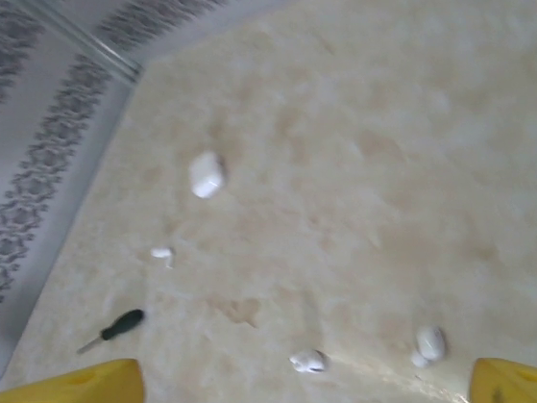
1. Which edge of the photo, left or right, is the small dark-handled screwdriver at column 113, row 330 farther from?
Right
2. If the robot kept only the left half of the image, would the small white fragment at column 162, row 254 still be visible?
Yes
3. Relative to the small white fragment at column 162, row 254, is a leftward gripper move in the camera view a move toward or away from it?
Toward
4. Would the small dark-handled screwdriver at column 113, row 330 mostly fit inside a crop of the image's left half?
Yes
